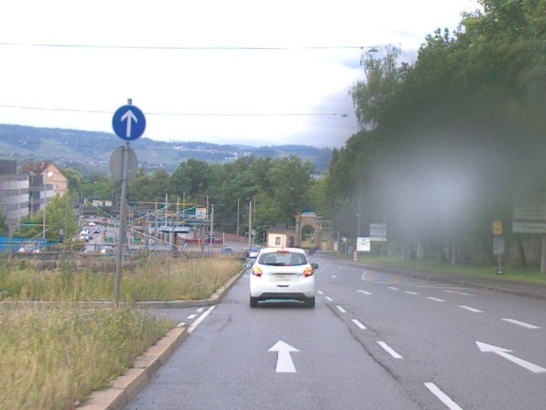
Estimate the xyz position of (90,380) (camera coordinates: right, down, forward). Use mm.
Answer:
(-1682, 1546, 10953)

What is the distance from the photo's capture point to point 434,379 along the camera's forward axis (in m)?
13.4

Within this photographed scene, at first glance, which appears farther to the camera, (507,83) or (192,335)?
(507,83)

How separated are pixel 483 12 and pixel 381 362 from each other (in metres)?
47.5

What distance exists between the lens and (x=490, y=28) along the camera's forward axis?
6172 cm

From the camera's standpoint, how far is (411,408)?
11.3 metres

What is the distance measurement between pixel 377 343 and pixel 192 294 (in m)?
12.5

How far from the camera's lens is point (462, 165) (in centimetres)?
6978

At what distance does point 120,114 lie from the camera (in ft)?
65.8

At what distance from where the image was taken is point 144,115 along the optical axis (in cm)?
2020

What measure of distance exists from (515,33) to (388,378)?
155 feet

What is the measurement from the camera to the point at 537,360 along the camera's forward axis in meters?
15.6

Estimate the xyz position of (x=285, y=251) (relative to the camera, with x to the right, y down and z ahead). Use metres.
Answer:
(0.32, 1.11, 29.50)

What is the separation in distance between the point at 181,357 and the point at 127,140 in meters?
5.18

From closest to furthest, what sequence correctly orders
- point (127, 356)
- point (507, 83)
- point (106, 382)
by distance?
1. point (106, 382)
2. point (127, 356)
3. point (507, 83)

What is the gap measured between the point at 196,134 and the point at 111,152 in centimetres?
147

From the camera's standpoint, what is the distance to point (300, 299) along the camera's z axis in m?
29.6

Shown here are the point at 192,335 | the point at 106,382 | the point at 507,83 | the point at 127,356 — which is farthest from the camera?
the point at 507,83

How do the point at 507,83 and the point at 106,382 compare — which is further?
the point at 507,83

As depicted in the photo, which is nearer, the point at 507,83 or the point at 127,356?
the point at 127,356

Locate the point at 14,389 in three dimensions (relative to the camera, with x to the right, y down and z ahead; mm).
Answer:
(-1944, 1324, 8983)

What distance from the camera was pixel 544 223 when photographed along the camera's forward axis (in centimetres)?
5713

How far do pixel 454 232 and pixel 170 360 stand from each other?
199 feet
